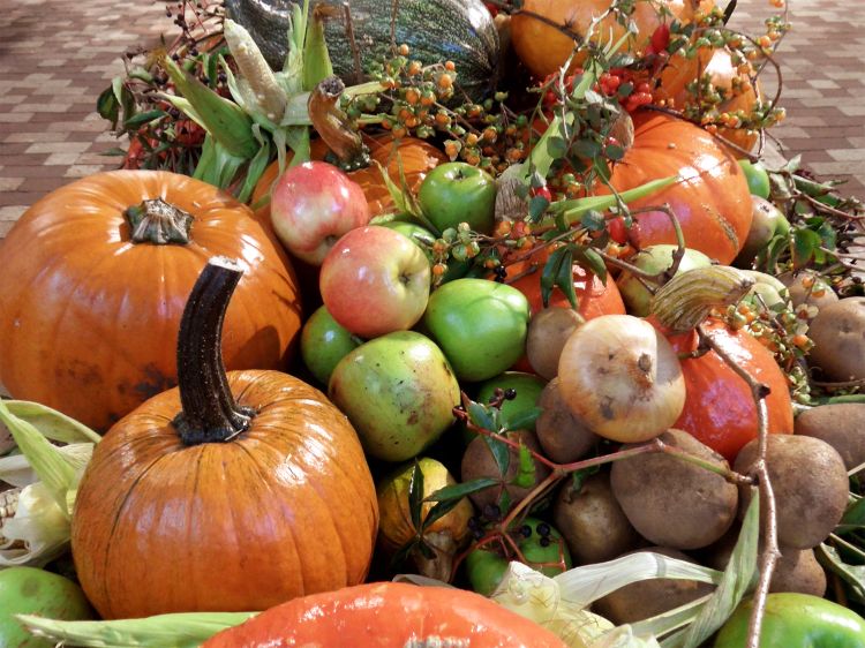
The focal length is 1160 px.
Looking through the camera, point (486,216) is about 905 millimeters away.
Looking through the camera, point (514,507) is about 733 millimeters away.
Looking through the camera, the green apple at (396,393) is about 776 millimeters away.
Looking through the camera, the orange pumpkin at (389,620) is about 590 millimeters away.
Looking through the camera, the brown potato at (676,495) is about 684 millimeters away.
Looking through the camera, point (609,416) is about 690 millimeters away.
